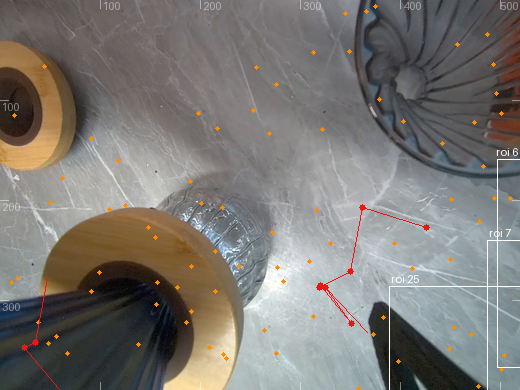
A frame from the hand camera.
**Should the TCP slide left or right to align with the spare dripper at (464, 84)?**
right

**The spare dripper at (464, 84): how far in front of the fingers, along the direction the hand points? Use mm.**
110

